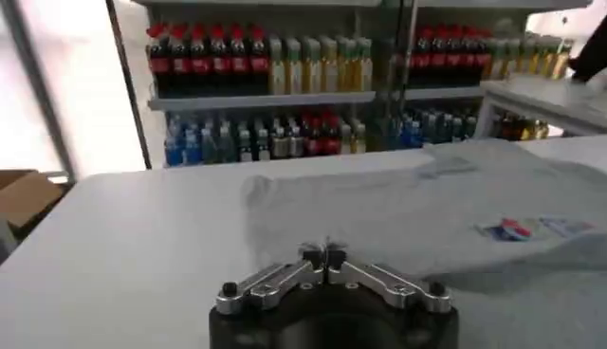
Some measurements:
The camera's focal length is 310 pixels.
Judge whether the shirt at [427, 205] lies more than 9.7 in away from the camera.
Yes.
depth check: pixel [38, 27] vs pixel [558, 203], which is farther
Pixel [38, 27].
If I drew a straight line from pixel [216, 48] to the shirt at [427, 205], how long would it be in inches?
39.5 in.
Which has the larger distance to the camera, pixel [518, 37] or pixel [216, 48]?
Pixel [518, 37].
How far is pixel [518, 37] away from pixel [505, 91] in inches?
20.1 in.
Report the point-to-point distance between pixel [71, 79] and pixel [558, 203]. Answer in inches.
80.7 in.
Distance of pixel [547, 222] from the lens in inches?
15.6 in.
